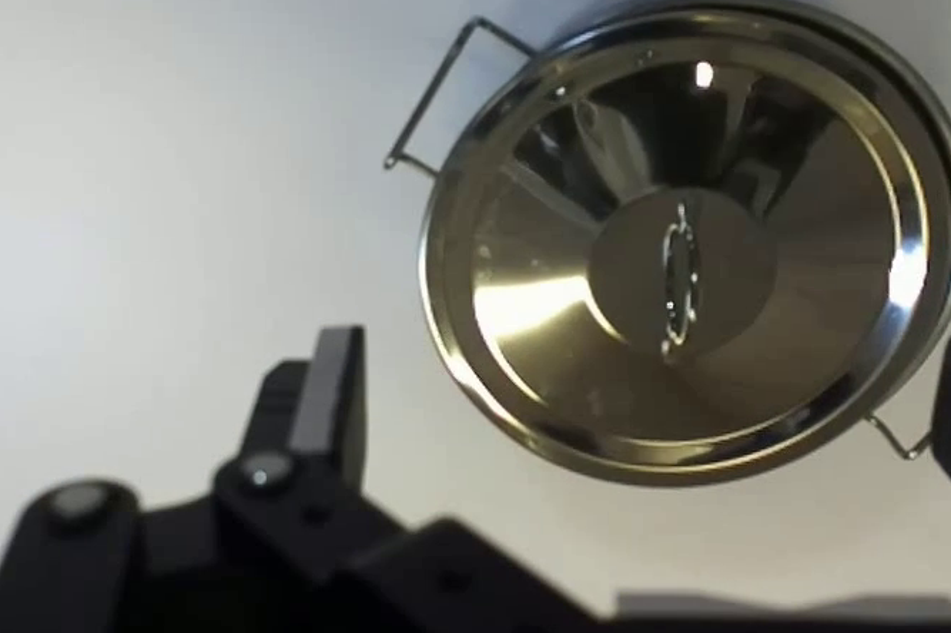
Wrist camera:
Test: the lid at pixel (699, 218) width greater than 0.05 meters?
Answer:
yes
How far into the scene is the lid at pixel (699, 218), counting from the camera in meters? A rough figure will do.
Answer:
0.20
